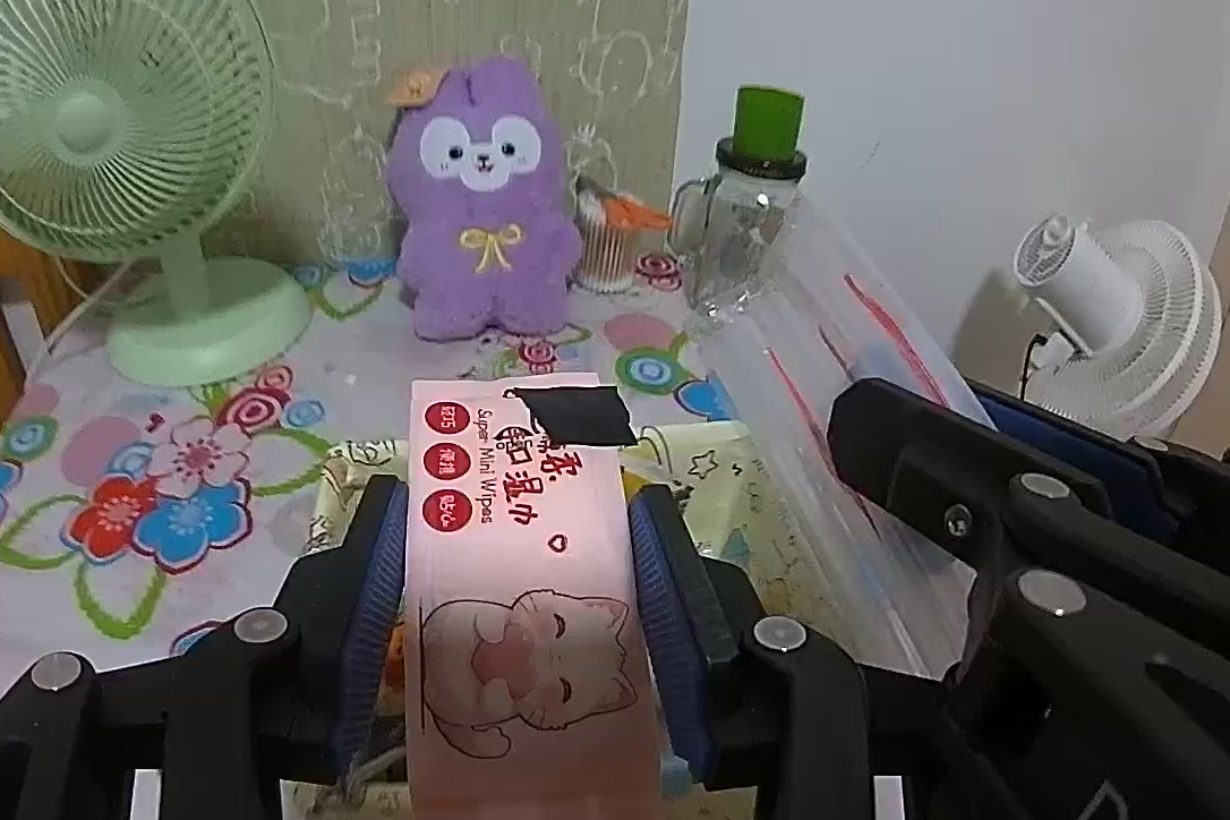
Horizontal centring requires the green desk fan seen at (107,65) to move toward the right.
the on-screen vertical direction for getting the green desk fan seen at (107,65) to the purple plush toy seen at (490,248) is down
The side of the image the pale yellow fabric basket seen at (735,514) must move toward to reach the green desk fan seen at (107,65) is the left.
